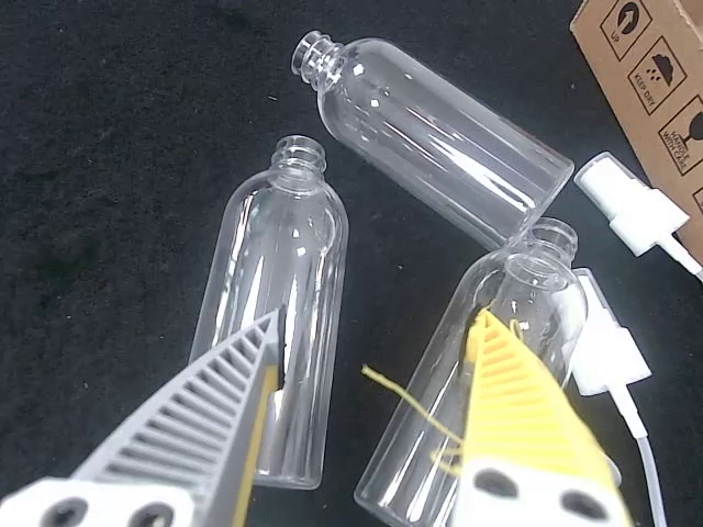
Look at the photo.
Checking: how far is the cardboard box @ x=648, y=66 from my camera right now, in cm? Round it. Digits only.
22
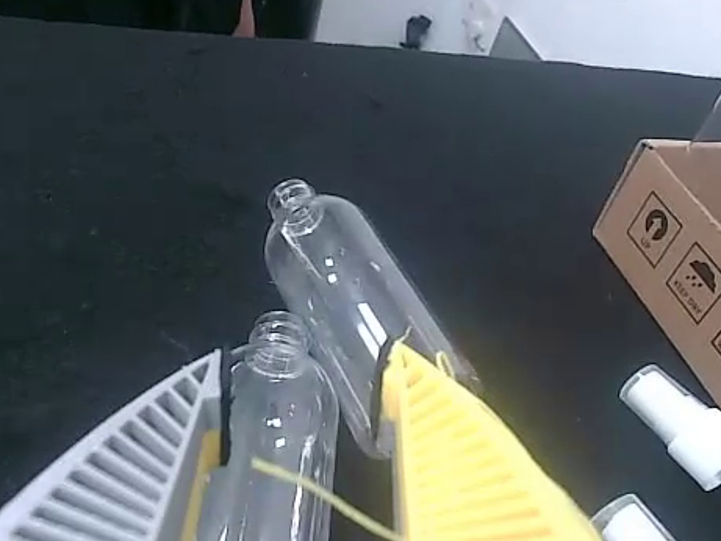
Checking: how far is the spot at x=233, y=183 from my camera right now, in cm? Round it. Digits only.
32
